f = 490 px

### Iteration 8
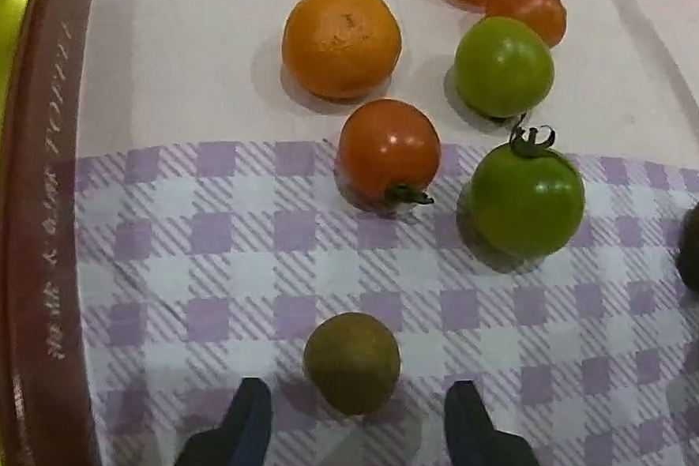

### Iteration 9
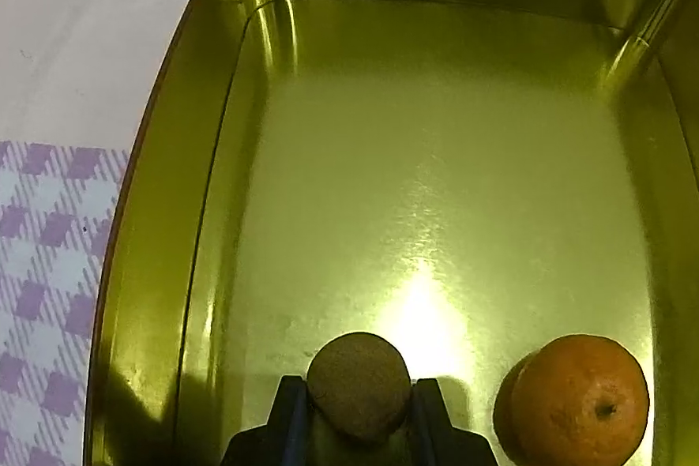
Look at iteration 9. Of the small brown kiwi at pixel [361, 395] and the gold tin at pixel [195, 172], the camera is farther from the gold tin.
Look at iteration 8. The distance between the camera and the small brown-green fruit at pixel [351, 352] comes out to 11.9 cm.
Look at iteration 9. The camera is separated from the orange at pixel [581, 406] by 10.0 cm.
